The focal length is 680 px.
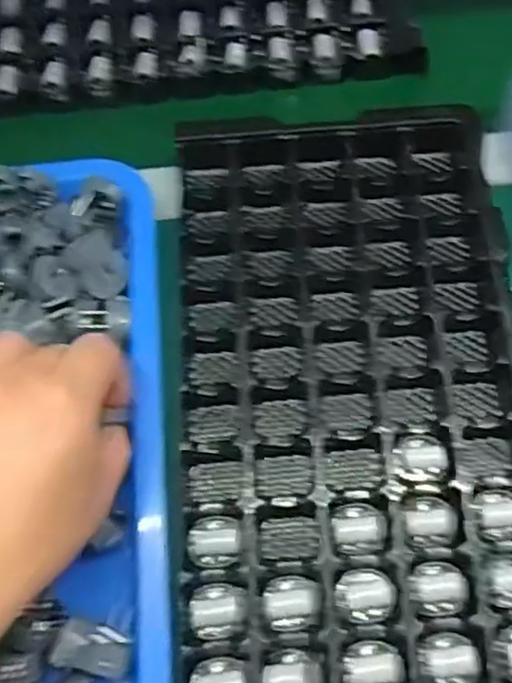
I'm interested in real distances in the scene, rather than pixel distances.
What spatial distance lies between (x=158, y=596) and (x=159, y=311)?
0.151m

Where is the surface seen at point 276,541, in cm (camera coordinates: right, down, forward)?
(1.2, 10.7, 37.3)

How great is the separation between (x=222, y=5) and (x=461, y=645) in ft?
1.485

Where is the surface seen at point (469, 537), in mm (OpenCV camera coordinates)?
(110, 101, 345)

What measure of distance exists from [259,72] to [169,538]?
0.323 meters

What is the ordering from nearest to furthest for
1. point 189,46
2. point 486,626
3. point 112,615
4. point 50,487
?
point 50,487 → point 486,626 → point 112,615 → point 189,46

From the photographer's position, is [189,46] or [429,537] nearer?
[429,537]

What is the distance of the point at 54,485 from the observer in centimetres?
29.6

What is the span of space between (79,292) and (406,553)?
0.230 meters

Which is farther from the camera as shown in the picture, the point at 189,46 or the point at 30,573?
the point at 189,46

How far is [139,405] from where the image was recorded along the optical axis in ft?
1.219

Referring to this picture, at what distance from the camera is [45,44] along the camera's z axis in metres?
0.498

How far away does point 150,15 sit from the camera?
0.501 meters

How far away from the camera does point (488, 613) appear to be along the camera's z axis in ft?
1.089

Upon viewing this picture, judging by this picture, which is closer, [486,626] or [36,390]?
[36,390]

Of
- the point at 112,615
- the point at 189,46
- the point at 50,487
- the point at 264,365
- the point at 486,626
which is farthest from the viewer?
the point at 189,46

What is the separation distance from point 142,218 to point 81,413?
0.154 meters

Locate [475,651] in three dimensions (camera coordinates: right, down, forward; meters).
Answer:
(0.106, 0.149, 0.327)

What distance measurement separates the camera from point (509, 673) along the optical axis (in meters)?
0.320

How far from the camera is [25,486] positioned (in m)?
0.286

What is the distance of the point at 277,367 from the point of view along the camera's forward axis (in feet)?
1.354

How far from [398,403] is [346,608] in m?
0.116

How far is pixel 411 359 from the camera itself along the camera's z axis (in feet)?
1.325
